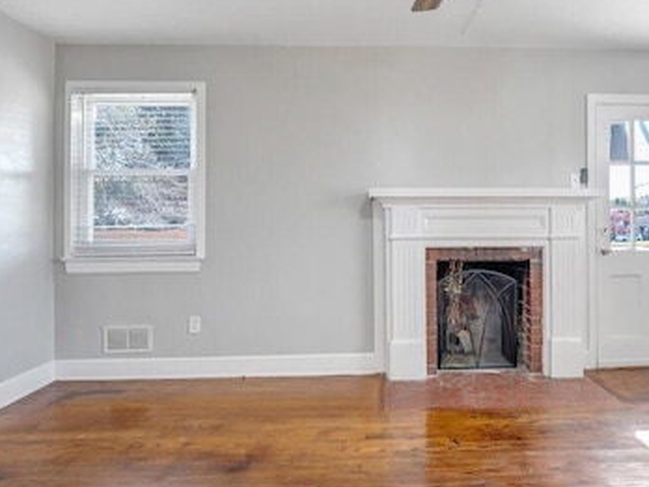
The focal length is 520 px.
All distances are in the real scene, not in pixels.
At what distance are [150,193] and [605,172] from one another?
354 centimetres

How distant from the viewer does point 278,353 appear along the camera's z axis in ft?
13.3

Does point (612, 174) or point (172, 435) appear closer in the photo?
point (172, 435)

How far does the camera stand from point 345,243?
3995 millimetres

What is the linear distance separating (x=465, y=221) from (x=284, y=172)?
1424 mm

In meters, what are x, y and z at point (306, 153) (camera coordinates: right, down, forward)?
(-0.11, -0.69, 4.01)

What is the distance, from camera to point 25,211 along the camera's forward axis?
3844 mm

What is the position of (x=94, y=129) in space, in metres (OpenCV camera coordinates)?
(-1.73, -0.87, 4.16)

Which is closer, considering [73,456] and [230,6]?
[73,456]

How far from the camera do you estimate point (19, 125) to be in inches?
149

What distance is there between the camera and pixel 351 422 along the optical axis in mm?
3020

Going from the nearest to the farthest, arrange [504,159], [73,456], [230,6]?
[73,456] → [230,6] → [504,159]

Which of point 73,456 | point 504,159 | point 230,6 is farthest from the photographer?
point 504,159

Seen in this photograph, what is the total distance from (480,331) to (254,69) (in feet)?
8.89

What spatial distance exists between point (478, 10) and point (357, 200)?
5.17 feet

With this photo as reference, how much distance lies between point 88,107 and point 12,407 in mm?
2174

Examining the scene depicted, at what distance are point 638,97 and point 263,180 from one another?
2997mm

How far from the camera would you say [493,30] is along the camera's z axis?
353 centimetres

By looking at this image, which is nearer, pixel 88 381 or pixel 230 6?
pixel 230 6

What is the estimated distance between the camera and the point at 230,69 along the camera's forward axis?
13.2 feet

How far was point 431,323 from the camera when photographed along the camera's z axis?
382 cm

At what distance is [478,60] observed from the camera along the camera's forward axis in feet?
12.8

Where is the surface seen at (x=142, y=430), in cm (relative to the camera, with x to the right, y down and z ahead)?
(-100, 105, 308)
